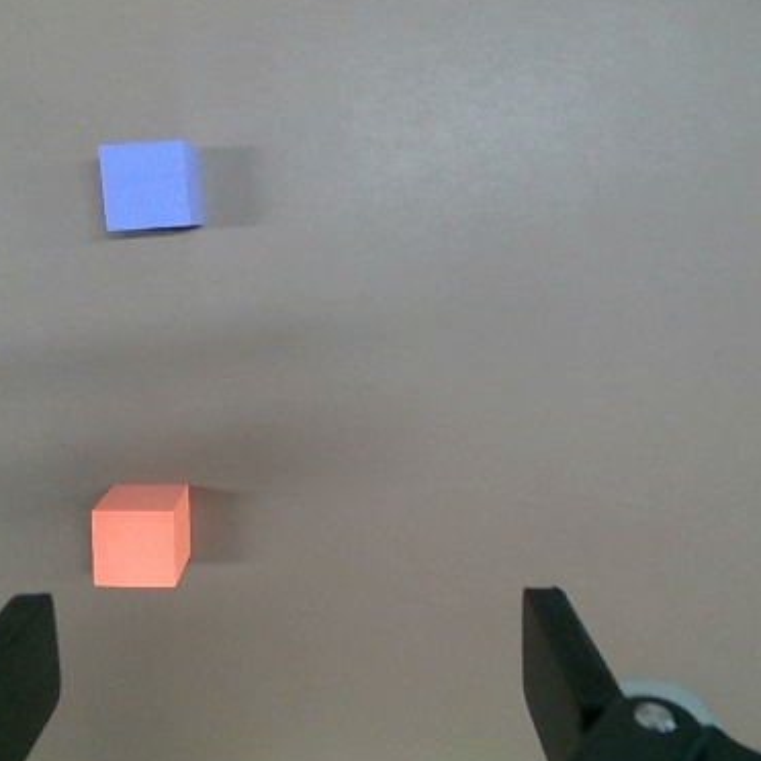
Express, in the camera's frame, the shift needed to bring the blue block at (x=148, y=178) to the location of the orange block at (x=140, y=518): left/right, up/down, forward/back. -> 1.6cm left, 24.7cm down, 4.1cm forward
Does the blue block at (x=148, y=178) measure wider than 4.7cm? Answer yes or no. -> yes
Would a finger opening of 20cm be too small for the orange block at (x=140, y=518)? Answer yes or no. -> no
